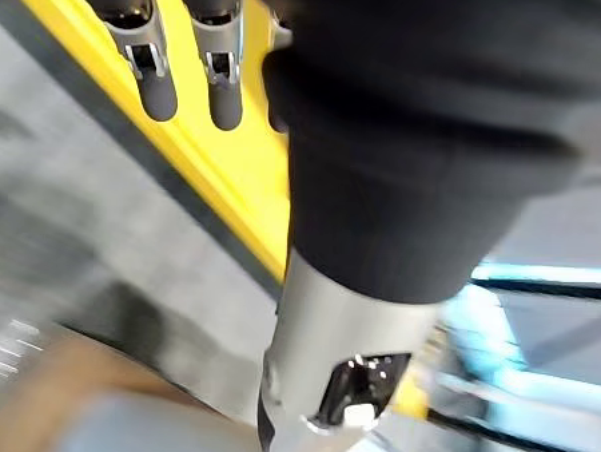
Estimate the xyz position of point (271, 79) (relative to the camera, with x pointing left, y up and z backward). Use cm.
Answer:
(0.5, 2.6, -7.1)

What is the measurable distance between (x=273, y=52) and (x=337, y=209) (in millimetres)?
30

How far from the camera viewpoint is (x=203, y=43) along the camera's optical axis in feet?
0.45

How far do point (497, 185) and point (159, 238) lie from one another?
609 millimetres

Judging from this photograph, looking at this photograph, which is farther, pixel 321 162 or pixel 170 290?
pixel 170 290

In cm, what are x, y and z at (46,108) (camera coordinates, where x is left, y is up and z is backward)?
(31.3, 14.4, -47.9)

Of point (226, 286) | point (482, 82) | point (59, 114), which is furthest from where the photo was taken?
point (226, 286)

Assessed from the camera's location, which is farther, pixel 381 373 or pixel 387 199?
pixel 381 373

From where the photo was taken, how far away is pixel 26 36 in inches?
18.06

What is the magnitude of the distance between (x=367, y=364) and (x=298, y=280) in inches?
0.98

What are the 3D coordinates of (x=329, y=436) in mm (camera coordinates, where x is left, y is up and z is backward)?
(-8, -56, -110)

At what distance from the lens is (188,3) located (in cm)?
10.7

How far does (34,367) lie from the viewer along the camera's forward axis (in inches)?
18.67

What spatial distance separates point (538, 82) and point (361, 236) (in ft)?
0.11

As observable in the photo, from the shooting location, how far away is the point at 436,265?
7.4cm

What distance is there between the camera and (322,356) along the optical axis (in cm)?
9.4

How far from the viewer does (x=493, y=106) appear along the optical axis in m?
0.06

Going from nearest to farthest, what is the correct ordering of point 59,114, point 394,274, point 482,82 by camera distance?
point 482,82, point 394,274, point 59,114

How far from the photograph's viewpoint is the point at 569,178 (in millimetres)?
63

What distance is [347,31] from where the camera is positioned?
0.06 metres

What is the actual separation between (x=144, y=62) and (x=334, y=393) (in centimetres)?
12.4

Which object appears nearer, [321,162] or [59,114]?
[321,162]

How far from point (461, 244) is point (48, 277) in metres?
0.54
